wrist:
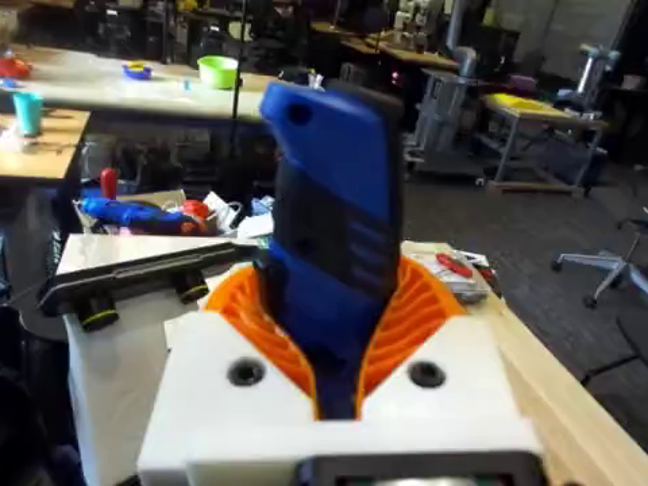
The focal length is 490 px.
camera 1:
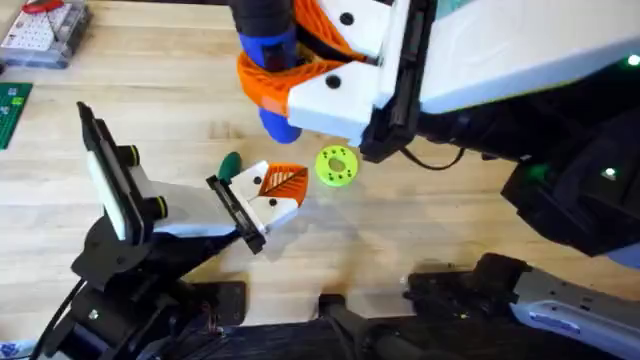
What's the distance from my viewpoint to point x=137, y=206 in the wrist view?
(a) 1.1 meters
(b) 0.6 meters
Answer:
a
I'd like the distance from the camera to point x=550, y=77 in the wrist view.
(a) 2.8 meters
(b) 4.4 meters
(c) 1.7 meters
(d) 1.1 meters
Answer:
b
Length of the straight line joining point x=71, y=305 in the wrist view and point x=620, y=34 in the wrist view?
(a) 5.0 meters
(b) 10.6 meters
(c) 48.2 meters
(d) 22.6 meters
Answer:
a
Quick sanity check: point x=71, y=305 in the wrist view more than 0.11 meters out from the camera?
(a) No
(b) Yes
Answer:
b
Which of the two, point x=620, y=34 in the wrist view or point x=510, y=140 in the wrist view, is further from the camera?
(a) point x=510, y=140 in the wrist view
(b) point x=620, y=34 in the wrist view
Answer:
b
